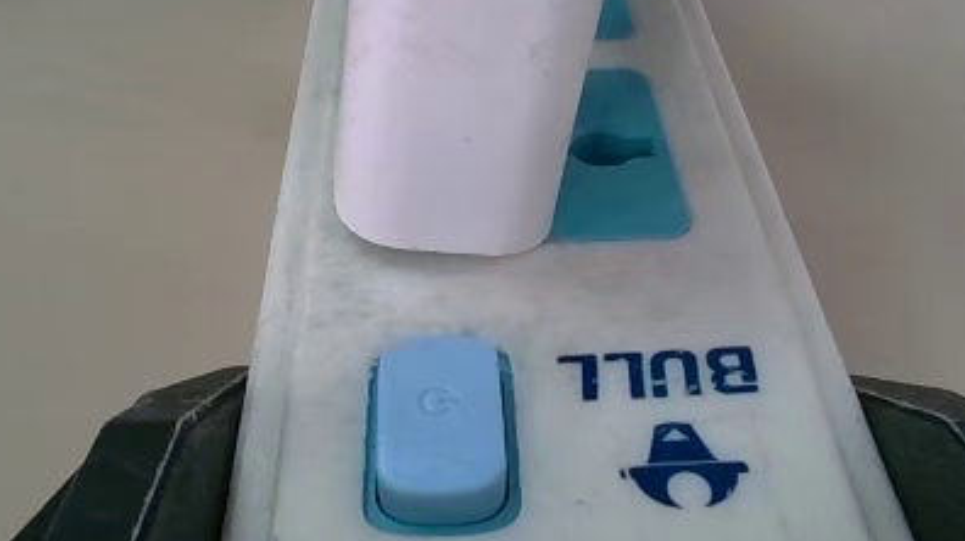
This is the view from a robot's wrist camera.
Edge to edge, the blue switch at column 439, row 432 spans 1.2 cm.
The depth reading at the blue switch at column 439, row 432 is 8.0 cm.
